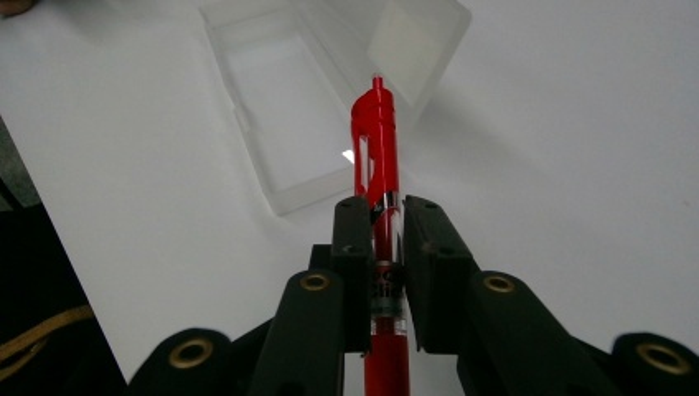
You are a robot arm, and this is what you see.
How far is the spot at (640,289) from me, looking through this camera?
6.2 inches.
How far is the red pen at (378,149) from me, looking through this camera?
4.1 inches.
How far is the open case at (289,124) from me, looking through this camera?
9.2 inches.
